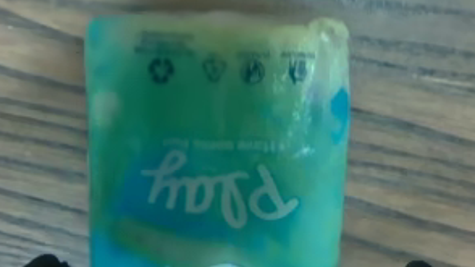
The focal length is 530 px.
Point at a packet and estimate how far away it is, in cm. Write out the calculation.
Pixel: (220, 101)
Edges: (91, 195), (341, 195)
Apparent size = 341 - 91 = 250 px
True size ≈ 4.8 cm
Depth = focal length * true size / apparent size = 530 * 4.8 / 250 = 10.2 cm
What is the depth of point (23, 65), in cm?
12.5
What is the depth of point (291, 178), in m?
0.10
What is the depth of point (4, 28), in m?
0.12
